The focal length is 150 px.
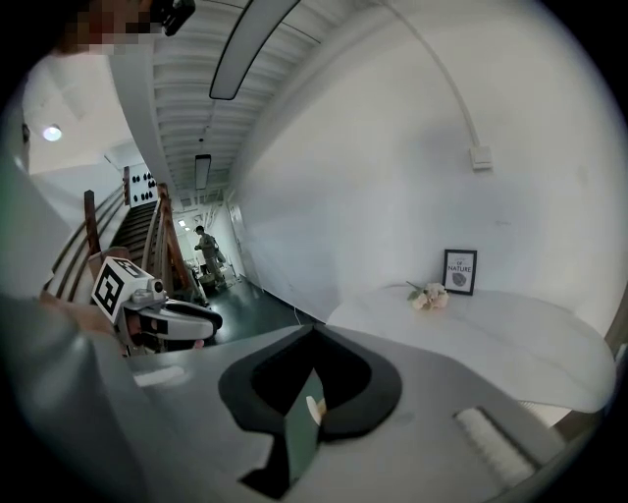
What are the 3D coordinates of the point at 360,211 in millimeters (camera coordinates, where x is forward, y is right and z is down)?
(895, 298, -243)

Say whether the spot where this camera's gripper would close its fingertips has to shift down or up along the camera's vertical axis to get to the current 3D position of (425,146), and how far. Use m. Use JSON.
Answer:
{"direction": "up", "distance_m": 0.541}

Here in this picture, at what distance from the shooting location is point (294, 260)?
5.472ft

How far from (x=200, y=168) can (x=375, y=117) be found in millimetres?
2296

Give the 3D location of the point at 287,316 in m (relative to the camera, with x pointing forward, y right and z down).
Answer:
(1.987, -0.373, 0.947)

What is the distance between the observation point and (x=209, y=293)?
11.326 ft

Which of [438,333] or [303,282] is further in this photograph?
[303,282]

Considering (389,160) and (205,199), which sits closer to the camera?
(389,160)

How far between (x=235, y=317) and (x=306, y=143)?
8.534ft

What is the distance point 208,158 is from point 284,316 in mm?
2421

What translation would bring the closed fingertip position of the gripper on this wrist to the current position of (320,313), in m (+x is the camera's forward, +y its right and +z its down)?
(1.490, 0.087, 0.667)

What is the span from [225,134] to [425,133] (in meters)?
2.341

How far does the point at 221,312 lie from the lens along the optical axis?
238.0 centimetres

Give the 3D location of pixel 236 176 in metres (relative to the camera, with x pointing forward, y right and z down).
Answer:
(2.435, -1.429, -1.383)

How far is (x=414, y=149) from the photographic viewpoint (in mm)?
558

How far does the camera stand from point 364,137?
0.715 metres

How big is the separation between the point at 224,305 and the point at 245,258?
3.833 feet

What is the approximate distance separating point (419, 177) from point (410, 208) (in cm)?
16.3

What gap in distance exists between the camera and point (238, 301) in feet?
9.132

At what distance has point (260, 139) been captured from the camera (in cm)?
152.2

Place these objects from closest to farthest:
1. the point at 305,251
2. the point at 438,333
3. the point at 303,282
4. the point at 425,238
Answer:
the point at 438,333
the point at 425,238
the point at 305,251
the point at 303,282

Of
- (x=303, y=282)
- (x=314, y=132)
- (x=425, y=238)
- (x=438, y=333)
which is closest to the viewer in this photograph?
(x=438, y=333)

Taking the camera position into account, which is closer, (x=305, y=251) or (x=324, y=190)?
(x=324, y=190)

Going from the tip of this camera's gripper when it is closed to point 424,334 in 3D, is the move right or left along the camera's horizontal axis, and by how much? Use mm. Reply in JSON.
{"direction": "right", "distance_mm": 393}

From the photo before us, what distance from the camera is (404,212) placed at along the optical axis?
0.697m

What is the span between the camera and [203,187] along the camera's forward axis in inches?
94.11

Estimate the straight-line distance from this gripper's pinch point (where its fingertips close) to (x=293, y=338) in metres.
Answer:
0.020
